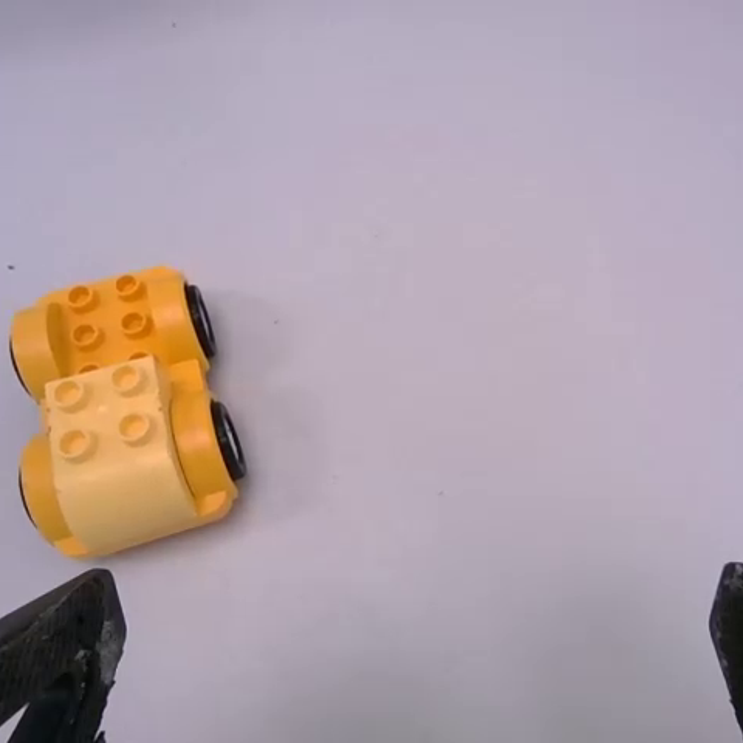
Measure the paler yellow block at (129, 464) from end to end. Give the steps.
Physical size ≈ 5.3 cm
Endpoints: (102, 367), (150, 540)
Size in pixels = √((150 - 102)² + (540 - 367)²) = 180 px
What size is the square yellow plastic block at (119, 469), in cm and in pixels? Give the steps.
Physical size ≈ 5.2 cm
Endpoints: (98, 370), (136, 544)
Size in pixels = √((136 - 98)² + (544 - 370)²) = 178 px
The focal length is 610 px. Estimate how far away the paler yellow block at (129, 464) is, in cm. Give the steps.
Depth = focal length × physical size / size in pixels = 610 × 5.3 / 180 = 18.0 cm
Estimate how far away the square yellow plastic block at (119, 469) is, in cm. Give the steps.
Depth = focal length × physical size / size in pixels = 610 × 5.2 / 178 = 17.8 cm
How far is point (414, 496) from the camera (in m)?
0.207
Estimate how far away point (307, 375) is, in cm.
22.5
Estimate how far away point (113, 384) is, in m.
0.177
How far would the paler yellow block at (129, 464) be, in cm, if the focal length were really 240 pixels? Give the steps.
Depth = focal length × physical size / size in pixels = 240 × 5.3 / 180 = 7.1 cm
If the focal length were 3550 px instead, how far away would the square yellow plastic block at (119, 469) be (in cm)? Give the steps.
Depth = focal length × physical size / size in pixels = 3550 × 5.2 / 178 = 103.7 cm
